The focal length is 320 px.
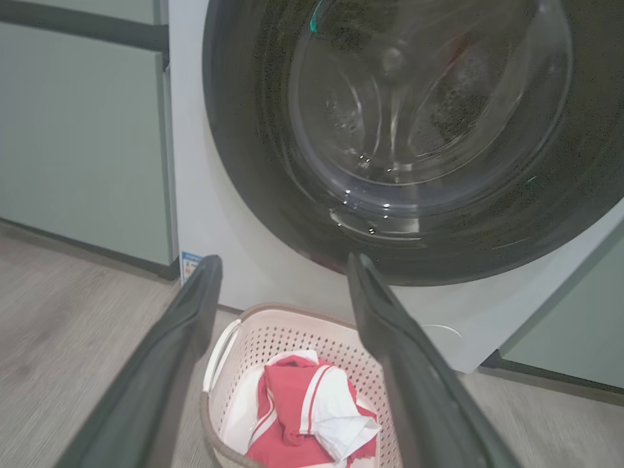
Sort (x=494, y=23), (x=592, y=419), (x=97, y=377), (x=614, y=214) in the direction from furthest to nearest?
(x=592, y=419) → (x=97, y=377) → (x=614, y=214) → (x=494, y=23)

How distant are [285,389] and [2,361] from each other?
1.669 ft

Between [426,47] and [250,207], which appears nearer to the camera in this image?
[426,47]

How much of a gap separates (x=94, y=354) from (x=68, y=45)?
1.659 ft

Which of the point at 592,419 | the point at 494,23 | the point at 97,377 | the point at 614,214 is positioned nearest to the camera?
the point at 494,23

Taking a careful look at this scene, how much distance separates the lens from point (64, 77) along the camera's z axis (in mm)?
441

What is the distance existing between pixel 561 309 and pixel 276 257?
1.590 ft

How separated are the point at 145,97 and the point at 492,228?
1.648 feet

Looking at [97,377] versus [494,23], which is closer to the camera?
[494,23]

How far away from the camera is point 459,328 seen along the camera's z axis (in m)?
0.583

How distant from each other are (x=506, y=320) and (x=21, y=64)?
34.22 inches

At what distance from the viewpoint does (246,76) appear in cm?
37.0

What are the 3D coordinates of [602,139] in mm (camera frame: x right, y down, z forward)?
(307, -100, 345)

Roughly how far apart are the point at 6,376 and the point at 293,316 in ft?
1.656

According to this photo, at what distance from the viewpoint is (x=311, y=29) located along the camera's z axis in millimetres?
370

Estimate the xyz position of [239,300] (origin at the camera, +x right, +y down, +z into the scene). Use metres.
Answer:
(-0.148, 0.136, 0.640)

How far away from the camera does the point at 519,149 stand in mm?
408

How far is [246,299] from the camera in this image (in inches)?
24.94

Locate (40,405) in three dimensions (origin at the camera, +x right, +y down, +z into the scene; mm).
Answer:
(-439, 279, 466)

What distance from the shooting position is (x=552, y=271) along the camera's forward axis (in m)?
0.482

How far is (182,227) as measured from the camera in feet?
1.819

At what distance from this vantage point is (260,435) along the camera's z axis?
0.412 meters

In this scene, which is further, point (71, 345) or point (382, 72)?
point (71, 345)
